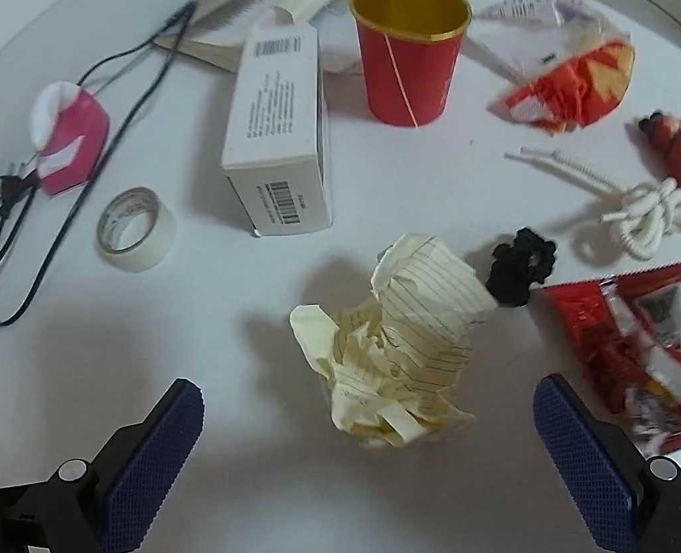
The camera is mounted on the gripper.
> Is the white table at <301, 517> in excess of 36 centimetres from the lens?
No.
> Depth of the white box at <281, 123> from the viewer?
Estimated at 17.4 centimetres.
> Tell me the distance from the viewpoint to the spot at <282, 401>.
Approximately 18.7 centimetres.
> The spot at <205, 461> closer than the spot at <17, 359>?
Yes.
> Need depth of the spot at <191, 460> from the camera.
Looks like 17.9 centimetres.
